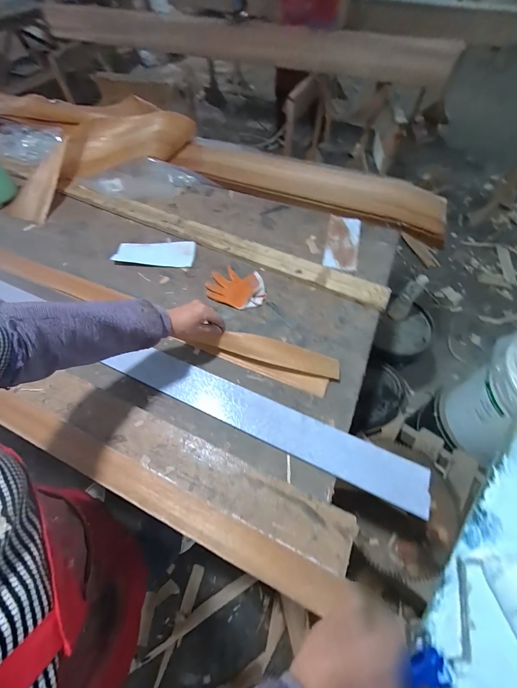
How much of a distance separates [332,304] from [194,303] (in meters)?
0.37

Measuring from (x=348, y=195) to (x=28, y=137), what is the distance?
4.738ft

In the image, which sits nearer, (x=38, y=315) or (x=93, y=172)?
(x=38, y=315)

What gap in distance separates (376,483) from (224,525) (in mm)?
274

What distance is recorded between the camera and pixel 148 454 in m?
0.51

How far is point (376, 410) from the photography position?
841mm

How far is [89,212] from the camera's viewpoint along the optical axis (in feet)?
3.11

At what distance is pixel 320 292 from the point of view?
72.9cm

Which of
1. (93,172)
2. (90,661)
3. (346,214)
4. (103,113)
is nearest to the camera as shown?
(90,661)

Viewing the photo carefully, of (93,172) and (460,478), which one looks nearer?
(460,478)

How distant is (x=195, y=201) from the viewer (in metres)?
0.97

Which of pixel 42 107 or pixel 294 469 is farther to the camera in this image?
pixel 42 107

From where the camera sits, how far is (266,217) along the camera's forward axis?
904 millimetres

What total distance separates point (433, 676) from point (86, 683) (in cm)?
49.6

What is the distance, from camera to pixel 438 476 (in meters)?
0.75

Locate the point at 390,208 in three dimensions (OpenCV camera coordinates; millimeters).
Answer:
(468, -486, 973)

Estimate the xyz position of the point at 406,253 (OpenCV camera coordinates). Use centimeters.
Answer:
(107.1, -66.6, 200.0)

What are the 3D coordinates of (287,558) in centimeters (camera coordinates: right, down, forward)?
(4.3, 32.7, 43.6)

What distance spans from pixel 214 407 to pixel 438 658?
20.12 inches

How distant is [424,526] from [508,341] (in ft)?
1.79

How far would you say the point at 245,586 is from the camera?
3.547ft

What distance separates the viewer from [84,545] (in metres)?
0.42

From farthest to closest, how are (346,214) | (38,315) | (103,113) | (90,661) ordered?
1. (103,113)
2. (346,214)
3. (90,661)
4. (38,315)
